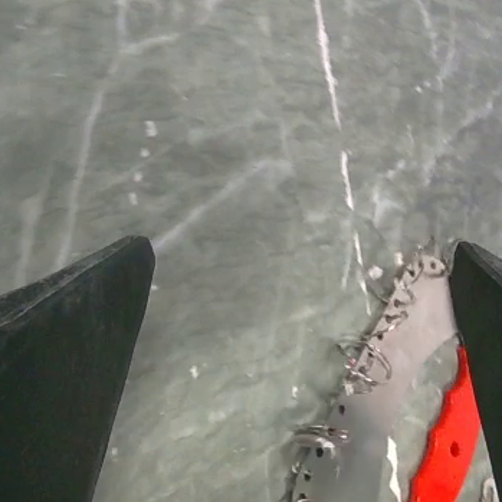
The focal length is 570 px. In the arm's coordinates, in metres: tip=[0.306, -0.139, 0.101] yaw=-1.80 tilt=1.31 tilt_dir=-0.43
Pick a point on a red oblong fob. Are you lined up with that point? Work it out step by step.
Red oblong fob: pixel (442, 473)
Going straight down, the gripper lands at: (185, 303)
Gap right in the picture: about 0.138 m
Gap up in the picture: about -0.067 m
Picture right, in the arm's axes = (cos(yaw), sin(yaw)) = (cos(-1.80), sin(-1.80)) = (-0.227, -0.974)
Picture up, in the arm's axes = (-sin(yaw), cos(yaw)) = (0.974, -0.227)
Move = gap right * picture right + gap up * picture up = 0.138 * (-0.227, -0.974) + (-0.067) * (0.974, -0.227) = (-0.097, -0.119) m
Target = tip + move = (0.306, -0.139) + (-0.097, -0.119) = (0.209, -0.258) m
Length of the move = sqrt((-0.097)^2 + (-0.119)^2) = 0.154 m
Lined up (within 0.02 m)? 0.154 >= 0.02, so no
